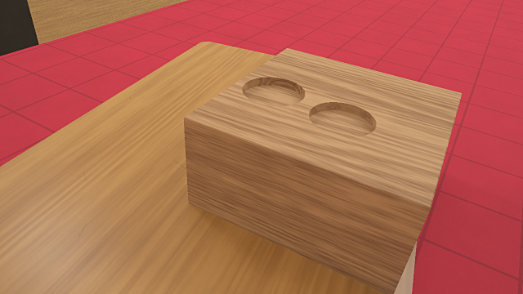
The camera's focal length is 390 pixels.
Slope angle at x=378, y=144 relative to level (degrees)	0 degrees
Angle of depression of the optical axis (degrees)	35 degrees
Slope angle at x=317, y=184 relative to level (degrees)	90 degrees
